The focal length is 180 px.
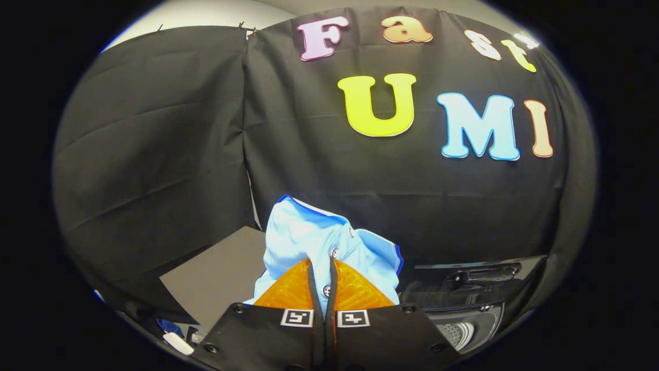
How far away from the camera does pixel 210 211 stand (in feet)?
2.42

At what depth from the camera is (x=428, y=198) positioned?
2.343ft

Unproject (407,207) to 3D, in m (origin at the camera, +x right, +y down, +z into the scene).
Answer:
(0.348, 0.114, 0.770)

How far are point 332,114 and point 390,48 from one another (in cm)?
45.0

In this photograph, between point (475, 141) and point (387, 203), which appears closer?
point (475, 141)

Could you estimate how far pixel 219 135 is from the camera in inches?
28.29

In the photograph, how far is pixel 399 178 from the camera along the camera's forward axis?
2.445 ft

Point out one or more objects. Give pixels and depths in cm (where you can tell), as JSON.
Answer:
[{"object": "light blue buttoned shirt", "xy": [314, 240]}, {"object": "washing machine", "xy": [460, 309]}, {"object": "grey panel", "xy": [219, 280], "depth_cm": 28.7}, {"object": "pale perforated drum", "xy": [458, 333]}]

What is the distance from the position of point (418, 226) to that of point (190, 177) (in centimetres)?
106.4

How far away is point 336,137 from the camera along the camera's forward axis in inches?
30.30

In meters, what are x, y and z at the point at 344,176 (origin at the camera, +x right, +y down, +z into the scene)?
(0.069, -0.048, 0.819)

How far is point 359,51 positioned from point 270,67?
1.436 feet

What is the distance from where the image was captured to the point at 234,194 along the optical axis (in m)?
0.84

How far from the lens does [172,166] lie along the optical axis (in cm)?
54.8

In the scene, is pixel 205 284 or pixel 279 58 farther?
pixel 279 58

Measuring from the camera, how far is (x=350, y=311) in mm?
65

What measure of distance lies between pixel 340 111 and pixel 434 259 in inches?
37.46

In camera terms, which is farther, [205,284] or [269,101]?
[269,101]
